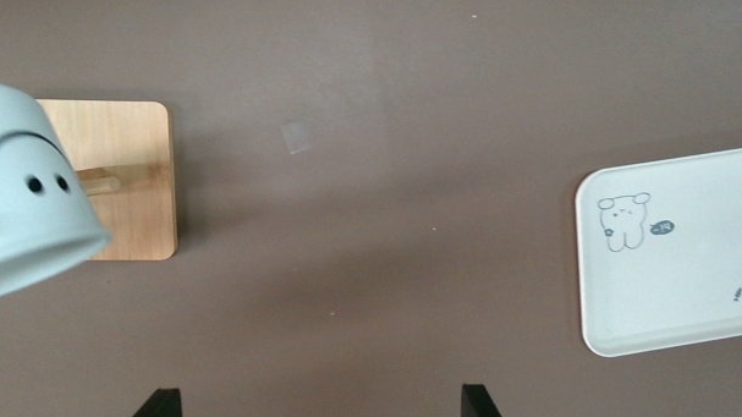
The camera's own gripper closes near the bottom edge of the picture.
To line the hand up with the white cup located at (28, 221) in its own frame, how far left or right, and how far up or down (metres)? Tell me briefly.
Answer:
Go 0.140 metres to the left and 0.056 metres up.
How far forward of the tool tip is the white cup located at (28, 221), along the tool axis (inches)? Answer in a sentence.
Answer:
Measured along the approach axis, the fingertips are short of the white cup located at (28, 221) by 2.2 inches.
